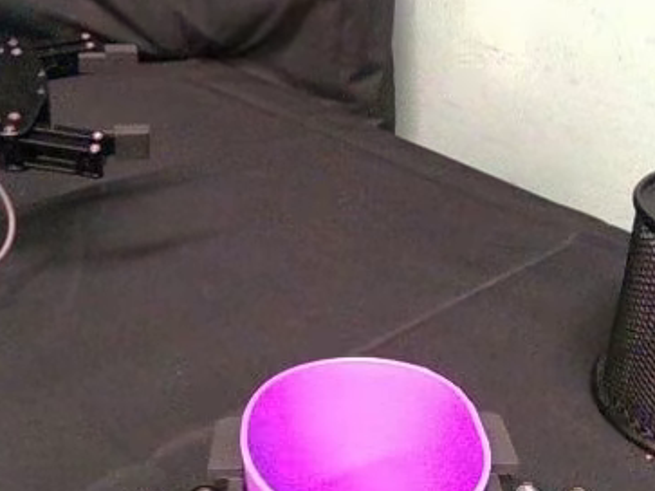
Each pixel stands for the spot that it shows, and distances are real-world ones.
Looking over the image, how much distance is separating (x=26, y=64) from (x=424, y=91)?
27.00 inches

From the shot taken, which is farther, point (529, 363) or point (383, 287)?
point (383, 287)

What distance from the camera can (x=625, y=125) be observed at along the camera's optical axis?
0.743 metres

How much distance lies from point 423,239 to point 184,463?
0.736 feet

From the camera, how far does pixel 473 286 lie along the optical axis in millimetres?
409

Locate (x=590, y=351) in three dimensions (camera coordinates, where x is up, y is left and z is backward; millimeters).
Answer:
(-52, -130, -357)

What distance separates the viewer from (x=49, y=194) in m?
0.524

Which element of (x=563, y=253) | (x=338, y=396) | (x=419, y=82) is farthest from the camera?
(x=419, y=82)

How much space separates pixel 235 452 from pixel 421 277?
278 mm

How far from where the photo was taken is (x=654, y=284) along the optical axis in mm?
276

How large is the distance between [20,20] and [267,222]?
1.459 ft

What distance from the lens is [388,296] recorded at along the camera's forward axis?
1.314ft

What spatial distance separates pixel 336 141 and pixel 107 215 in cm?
20.9

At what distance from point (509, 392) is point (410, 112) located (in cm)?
74.4

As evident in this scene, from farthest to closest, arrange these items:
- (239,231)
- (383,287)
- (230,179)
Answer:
(230,179) → (239,231) → (383,287)

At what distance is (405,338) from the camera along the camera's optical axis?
0.367 m

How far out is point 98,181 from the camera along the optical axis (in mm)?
543

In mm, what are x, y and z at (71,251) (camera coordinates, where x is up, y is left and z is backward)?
(-4, 163, -449)

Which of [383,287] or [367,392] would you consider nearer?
[367,392]

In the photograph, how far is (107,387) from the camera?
13.21 inches

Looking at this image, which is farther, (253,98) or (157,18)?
(157,18)

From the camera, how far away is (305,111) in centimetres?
67.9

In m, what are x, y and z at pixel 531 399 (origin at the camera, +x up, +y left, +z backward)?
(-0.070, -0.092, -0.327)
